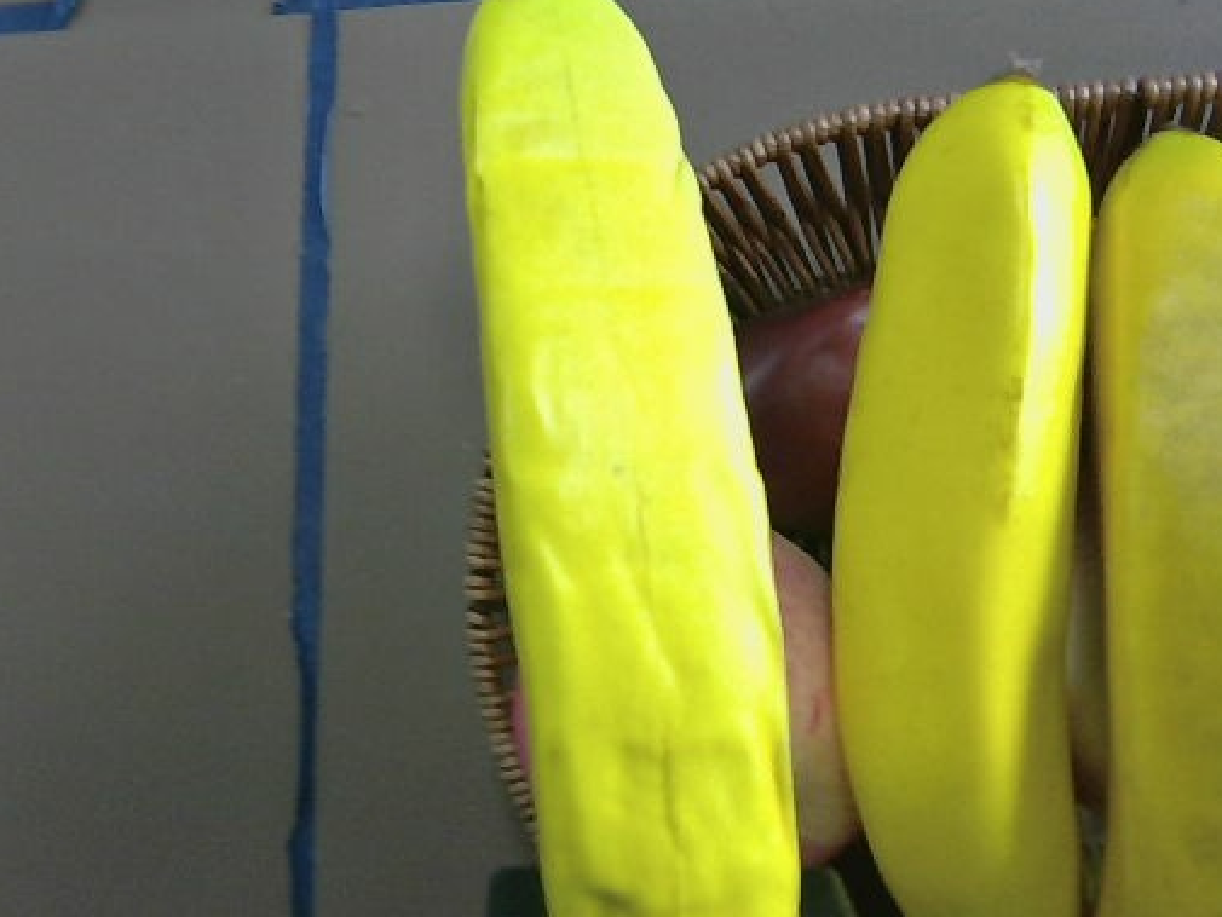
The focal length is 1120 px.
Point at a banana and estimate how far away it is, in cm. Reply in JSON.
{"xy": [964, 407], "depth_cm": 19.9}
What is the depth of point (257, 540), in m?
0.343
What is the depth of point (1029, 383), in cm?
19.8
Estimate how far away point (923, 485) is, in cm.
20.0
